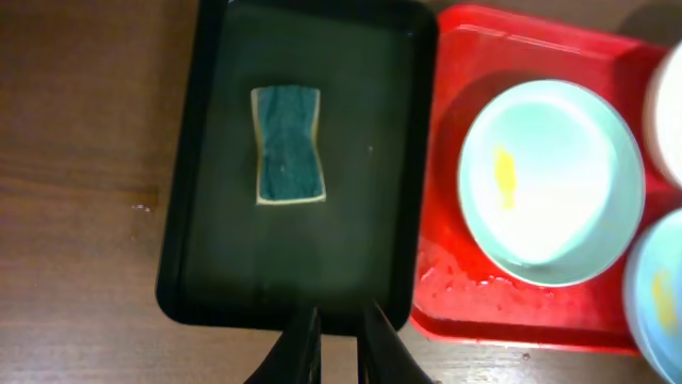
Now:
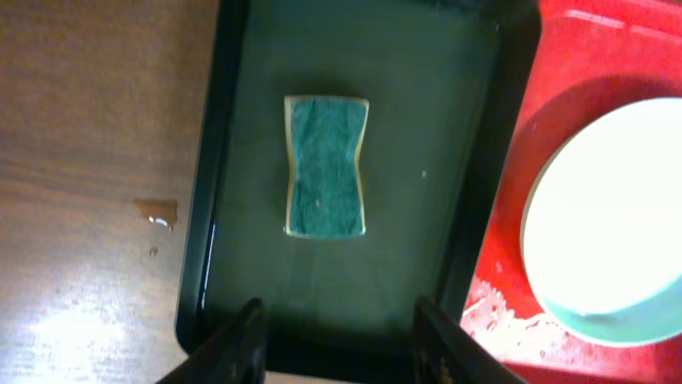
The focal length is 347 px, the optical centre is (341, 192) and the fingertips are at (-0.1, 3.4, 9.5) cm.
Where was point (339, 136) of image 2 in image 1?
[297, 114]
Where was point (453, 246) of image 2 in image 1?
[402, 207]
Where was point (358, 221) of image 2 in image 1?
[318, 185]
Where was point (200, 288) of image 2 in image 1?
[180, 260]
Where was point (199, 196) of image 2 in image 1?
[179, 174]
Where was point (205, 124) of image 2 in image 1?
[185, 110]
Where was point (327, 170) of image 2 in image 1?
[289, 141]
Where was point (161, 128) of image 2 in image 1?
[145, 125]
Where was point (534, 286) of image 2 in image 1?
[480, 245]
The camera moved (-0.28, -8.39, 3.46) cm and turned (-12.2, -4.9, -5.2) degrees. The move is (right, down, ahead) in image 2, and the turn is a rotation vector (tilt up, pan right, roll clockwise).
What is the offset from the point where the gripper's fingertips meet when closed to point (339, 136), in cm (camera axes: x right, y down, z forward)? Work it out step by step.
Match in image 1: (297, 114)
Lens distortion: small
With the camera's turn undone = (297, 114) rotated by (12.2, 4.9, 5.2) degrees = (336, 29)
Parallax in y = 29 - 136 = -107 px
Pixels from centre = 29 - 192 = -163 px
Depth = (focal length · move down - pixels from centre · move ahead) / parallax = (347 · (-8.39) - (-163) · 3.46) / (-107) = (-2911.33 - (-563.98)) / (-107) = -2347.35 / (-107) = 21.9 cm
Right of the camera = (x - centre x) · depth / focal length = (339 - 341) · 21.9 / 347 = -0.1 cm
Down from the camera = (y - centre y) · depth / focal length = (136 - 192) · 21.9 / 347 = -3.5 cm
From the fingertips = (right, down, depth) - fingertips = (-0.1, -3.5, 21.9) - (-0.1, 3.4, 9.5) = (0.0, -6.9, 12.4) cm
Would the fingertips close on that exact spot? no
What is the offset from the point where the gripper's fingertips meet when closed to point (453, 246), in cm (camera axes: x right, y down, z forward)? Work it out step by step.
Match in image 1: (402, 207)
Lens distortion: small
With the camera's turn undone = (402, 207) rotated by (12.2, 4.9, 5.2) degrees = (436, 139)
Parallax in y = 139 - 246 = -107 px
Pixels from centre = 139 - 192 = -53 px
Depth = (focal length · move down - pixels from centre · move ahead) / parallax = (347 · (-8.39) - (-53) · 3.46) / (-107) = (-2911.33 - (-183.38)) / (-107) = -2727.95 / (-107) = 25.5 cm
Right of the camera = (x - centre x) · depth / focal length = (453 - 341) · 25.5 / 347 = 8.2 cm
Down from the camera = (y - centre y) · depth / focal length = (246 - 192) · 25.5 / 347 = 4.0 cm
From the fingertips = (right, down, depth) - fingertips = (8.2, 4.0, 25.5) - (-0.1, 3.4, 9.5) = (8.3, 0.6, 16.0) cm
Would the fingertips close on that exact spot? no
